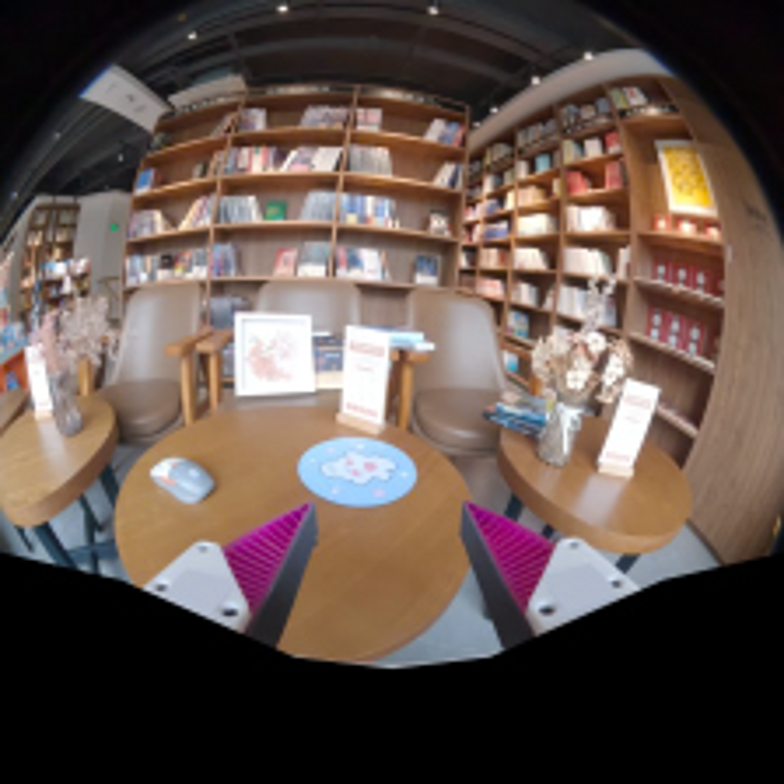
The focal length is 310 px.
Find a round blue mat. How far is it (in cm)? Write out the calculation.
Pixel: (358, 470)
Endpoints: (299, 472), (414, 472)
Size in pixels = 414 - 299 = 115 px
Actual size ~ 19.7 cm
Depth = focal length * actual size / size in pixels = 310 * 19.7 / 115 = 53.1 cm
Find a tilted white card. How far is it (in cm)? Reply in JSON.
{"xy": [631, 428], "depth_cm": 50.5}
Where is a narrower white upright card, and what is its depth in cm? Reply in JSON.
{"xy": [365, 376], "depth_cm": 62.8}
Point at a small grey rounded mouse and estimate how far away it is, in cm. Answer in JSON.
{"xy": [183, 477], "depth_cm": 36.7}
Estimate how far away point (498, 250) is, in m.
3.26
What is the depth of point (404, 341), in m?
0.96
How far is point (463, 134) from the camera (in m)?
1.65
